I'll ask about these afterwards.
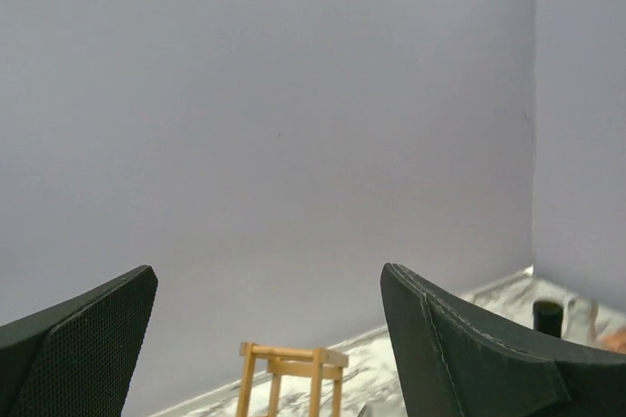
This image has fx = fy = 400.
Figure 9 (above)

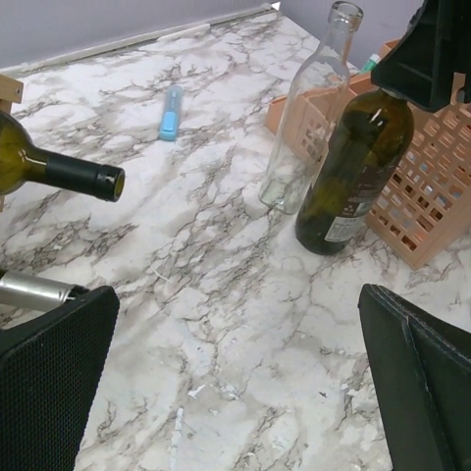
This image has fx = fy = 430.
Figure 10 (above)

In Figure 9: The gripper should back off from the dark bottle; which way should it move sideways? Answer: Left.
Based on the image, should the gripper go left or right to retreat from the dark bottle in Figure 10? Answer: Left.
